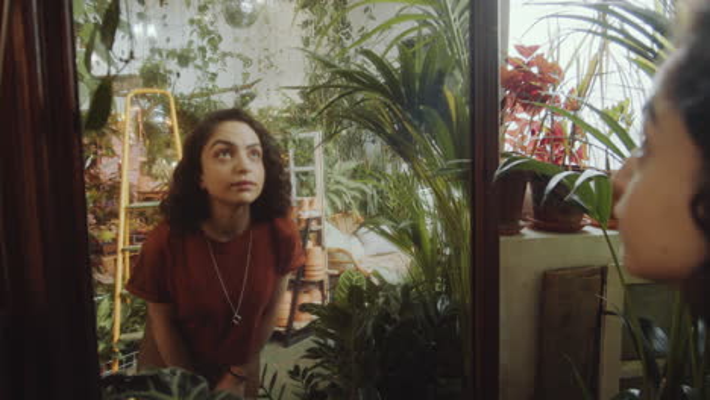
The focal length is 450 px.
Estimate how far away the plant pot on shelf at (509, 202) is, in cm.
110.7
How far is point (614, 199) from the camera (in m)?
1.235
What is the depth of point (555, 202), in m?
1.190
